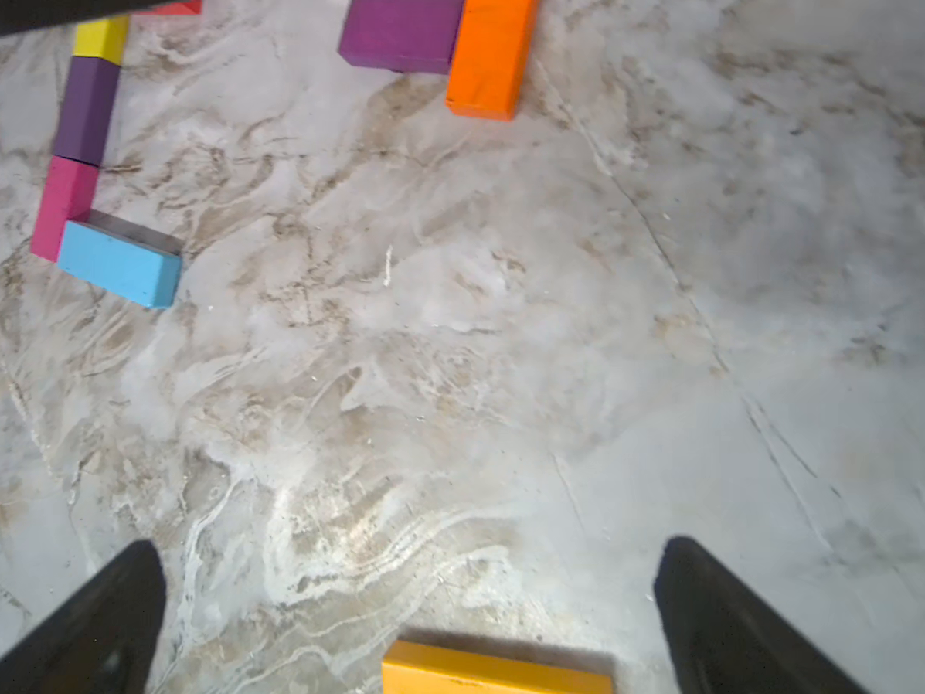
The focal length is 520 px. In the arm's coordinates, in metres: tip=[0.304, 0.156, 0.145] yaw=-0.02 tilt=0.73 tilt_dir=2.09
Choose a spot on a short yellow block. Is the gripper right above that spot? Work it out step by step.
Short yellow block: at (452, 693)
Spot straight below the gripper: (550, 451)
Gap right in the image ≈ -0.037 m
Gap up in the image ≈ -0.086 m
Image right, in the arm's axes = (cos(yaw), sin(yaw)) = (cos(-0.02), sin(-0.02)) = (1.000, -0.020)
Image up, in the arm's axes = (-sin(yaw), cos(yaw)) = (0.020, 1.000)
Move = gap right × image right + gap up × image up = -0.037 × (1.000, -0.020) + (-0.086) × (0.020, 1.000) = (-0.039, -0.085) m
Target = tip + move = (0.304, 0.156) + (-0.039, -0.085) = (0.265, 0.071) m
Length of the move = √((-0.039)² + (-0.085)²) = 0.094 m
Lined up (within 0.02 m)? 0.094 ≥ 0.02, so no
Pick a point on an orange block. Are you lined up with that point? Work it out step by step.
Orange block: at (494, 39)
Spot straight below the gripper: (550, 451)
Gap right in the image ≈ -0.013 m
Gap up in the image ≈ 0.158 m
Image right, in the arm's axes = (cos(yaw), sin(yaw)) = (cos(-0.02), sin(-0.02)) = (1.000, -0.020)
Image up, in the arm's axes = (-sin(yaw), cos(yaw)) = (0.020, 1.000)
Move = gap right × image right + gap up × image up = -0.013 × (1.000, -0.020) + 0.158 × (0.020, 1.000) = (-0.010, 0.158) m
Target = tip + move = (0.304, 0.156) + (-0.010, 0.158) = (0.294, 0.314) m
Length of the move = √((-0.010)² + 0.158²) = 0.158 m
Lined up (within 0.02 m)? 0.158 ≥ 0.02, so no
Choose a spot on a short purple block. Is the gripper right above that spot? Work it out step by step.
Short purple block: at (401, 30)
Spot straight below the gripper: (550, 451)
Gap right in the image ≈ -0.055 m
Gap up in the image ≈ 0.171 m
Image right, in the arm's axes = (cos(yaw), sin(yaw)) = (cos(-0.02), sin(-0.02)) = (1.000, -0.020)
Image up, in the arm's axes = (-sin(yaw), cos(yaw)) = (0.020, 1.000)
Move = gap right × image right + gap up × image up = -0.055 × (1.000, -0.020) + 0.171 × (0.020, 1.000) = (-0.052, 0.172) m
Target = tip + move = (0.304, 0.156) + (-0.052, 0.172) = (0.252, 0.328) m
Length of the move = √((-0.052)² + 0.172²) = 0.180 m
Lined up (within 0.02 m)? 0.180 ≥ 0.02, so no
